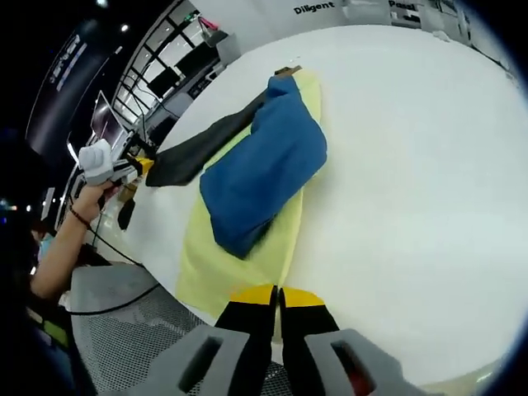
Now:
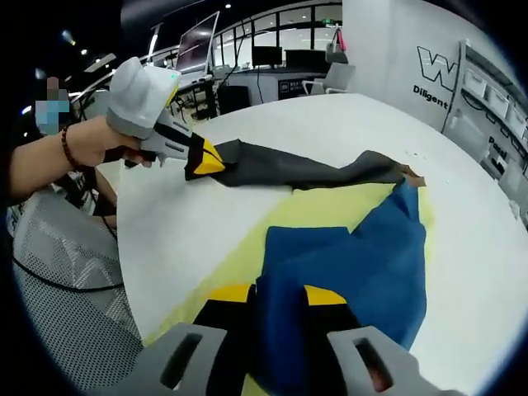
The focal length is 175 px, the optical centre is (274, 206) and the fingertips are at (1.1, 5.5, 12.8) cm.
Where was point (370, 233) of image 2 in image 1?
[261, 122]
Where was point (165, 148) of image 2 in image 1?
[124, 173]
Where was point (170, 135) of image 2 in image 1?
[122, 167]
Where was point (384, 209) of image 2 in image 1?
[266, 103]
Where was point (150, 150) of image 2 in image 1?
[118, 178]
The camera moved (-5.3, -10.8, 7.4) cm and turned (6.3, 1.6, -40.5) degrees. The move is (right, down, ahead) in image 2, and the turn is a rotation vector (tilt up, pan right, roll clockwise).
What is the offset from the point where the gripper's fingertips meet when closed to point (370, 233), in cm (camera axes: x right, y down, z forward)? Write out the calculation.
In image 1: (261, 122)
Lens distortion: too large to triangulate
Estimated depth ≈ 16.1 cm
Right of the camera ≈ 10.0 cm
Down from the camera ≈ 2.7 cm
Offset = (right, down, depth) - fingertips = (10.0, 2.7, 16.1) - (1.1, 5.5, 12.8) = (8.9, -2.8, 3.3) cm
Between the fingers? no
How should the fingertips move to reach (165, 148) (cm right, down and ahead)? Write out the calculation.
In image 1: (124, 173)
Lens distortion: too large to triangulate
Estimated depth ≈ 16.6 cm
Right of the camera ≈ -12.7 cm
Down from the camera ≈ -6.7 cm
Offset = (right, down, depth) - fingertips = (-12.7, -6.7, 16.6) - (1.1, 5.5, 12.8) = (-13.8, -12.2, 3.8) cm
Between the fingers? no
